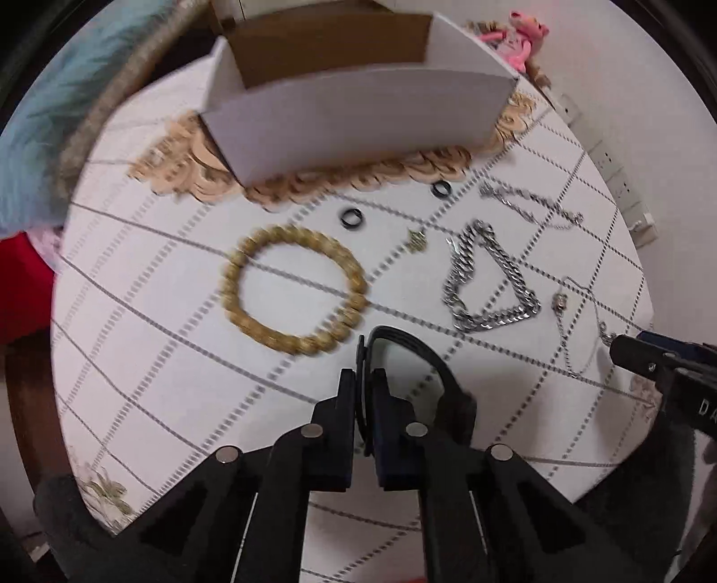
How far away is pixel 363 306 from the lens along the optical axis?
5.82 inches

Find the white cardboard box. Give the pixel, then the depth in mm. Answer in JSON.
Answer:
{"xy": [359, 121], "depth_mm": 134}

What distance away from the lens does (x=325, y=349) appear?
14.2 centimetres

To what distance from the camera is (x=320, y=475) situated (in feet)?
0.219

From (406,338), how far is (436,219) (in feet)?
0.253

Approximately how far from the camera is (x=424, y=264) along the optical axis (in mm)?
154

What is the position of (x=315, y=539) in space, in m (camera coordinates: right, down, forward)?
(-0.027, 0.139, 0.117)

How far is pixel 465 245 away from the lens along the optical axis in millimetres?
156

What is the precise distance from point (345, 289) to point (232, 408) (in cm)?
9.4

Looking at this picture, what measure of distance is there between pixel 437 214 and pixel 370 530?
19.5 cm

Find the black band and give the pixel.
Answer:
(420, 350)

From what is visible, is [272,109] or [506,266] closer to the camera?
[272,109]

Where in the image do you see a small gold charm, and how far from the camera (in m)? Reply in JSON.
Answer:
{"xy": [417, 240], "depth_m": 0.157}

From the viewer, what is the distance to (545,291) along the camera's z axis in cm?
15.0

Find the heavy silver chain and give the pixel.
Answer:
(489, 287)

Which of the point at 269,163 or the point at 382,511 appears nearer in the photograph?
the point at 382,511

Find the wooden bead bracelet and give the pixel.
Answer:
(294, 292)

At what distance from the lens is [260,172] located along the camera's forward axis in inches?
6.11

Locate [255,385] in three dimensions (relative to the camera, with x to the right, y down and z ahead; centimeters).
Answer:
(-5.8, 4.5, 13.8)

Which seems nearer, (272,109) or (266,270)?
(272,109)

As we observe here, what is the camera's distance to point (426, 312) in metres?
0.147

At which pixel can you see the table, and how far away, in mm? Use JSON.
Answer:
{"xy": [148, 359], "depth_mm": 140}

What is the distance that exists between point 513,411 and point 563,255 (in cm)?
11.5
